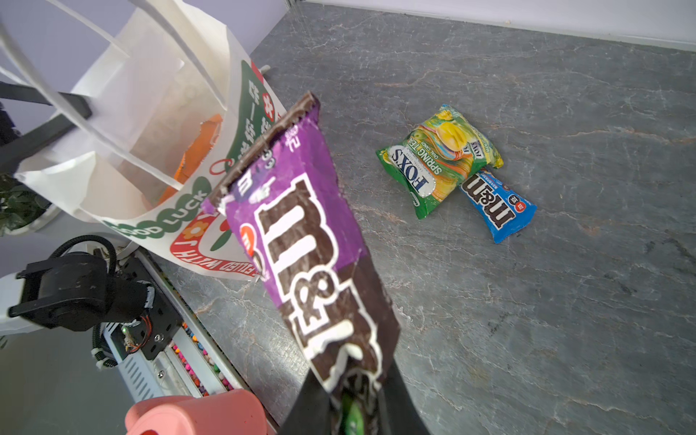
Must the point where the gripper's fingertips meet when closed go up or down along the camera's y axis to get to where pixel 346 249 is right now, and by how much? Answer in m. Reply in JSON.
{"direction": "up", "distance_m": 0.039}

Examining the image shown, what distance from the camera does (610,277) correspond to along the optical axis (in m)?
0.27

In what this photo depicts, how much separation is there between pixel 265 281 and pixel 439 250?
30.0cm

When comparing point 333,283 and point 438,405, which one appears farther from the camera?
point 438,405

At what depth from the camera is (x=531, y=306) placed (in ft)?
0.93

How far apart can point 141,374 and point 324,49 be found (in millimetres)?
686

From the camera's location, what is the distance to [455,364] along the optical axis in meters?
0.28

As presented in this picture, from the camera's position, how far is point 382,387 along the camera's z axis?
0.07 metres

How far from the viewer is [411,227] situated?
358 mm

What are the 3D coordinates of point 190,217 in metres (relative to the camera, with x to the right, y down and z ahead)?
(-0.101, 0.005, 0.152)

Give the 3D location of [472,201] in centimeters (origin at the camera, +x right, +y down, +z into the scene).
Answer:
(16.2, -1.0, 32.8)

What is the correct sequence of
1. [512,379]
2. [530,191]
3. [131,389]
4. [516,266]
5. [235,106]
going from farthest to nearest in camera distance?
[131,389]
[530,191]
[516,266]
[512,379]
[235,106]

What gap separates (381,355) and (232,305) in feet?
1.29

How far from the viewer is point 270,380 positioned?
331 mm

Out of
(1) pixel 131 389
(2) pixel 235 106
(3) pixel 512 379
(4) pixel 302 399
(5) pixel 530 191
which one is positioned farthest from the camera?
(1) pixel 131 389

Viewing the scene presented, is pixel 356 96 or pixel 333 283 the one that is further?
pixel 356 96

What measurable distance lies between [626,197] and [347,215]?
0.40 meters

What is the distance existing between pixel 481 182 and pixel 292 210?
0.32m

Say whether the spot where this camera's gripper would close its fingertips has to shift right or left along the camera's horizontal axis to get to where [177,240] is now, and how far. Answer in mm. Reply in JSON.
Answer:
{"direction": "left", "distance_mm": 113}

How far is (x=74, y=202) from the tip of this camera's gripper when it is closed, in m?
0.20

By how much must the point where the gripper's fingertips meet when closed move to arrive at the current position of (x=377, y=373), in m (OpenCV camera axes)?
(0.008, -0.009, -0.028)

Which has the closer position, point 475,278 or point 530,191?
point 475,278

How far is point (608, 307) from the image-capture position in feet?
0.87

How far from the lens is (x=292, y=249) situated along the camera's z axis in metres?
0.07

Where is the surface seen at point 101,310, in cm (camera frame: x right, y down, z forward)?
(-35.8, 13.6, 34.9)

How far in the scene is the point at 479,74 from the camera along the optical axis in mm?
429

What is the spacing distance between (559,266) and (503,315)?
86 mm
